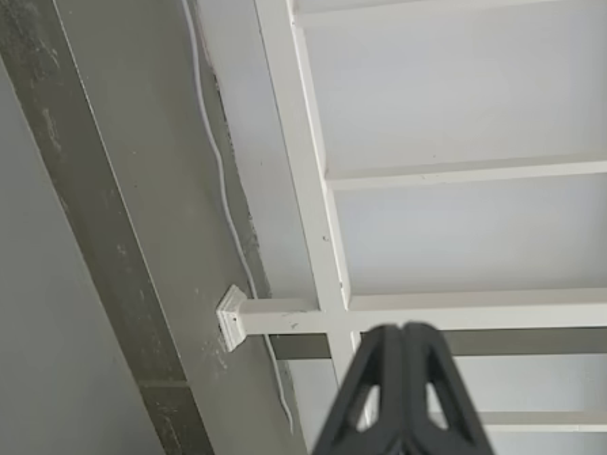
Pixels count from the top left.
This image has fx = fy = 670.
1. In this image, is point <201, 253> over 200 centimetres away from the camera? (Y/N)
N
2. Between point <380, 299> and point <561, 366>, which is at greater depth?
Point <561, 366>, it's more distant.
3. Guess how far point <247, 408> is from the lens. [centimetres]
The depth is 99.2 centimetres.
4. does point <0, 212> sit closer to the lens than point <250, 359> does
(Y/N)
Y
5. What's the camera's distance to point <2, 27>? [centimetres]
That's 66.4 centimetres.
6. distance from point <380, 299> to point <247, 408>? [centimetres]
It's about 27.9 centimetres.
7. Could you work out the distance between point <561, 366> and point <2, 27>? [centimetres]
approx 90.7 centimetres
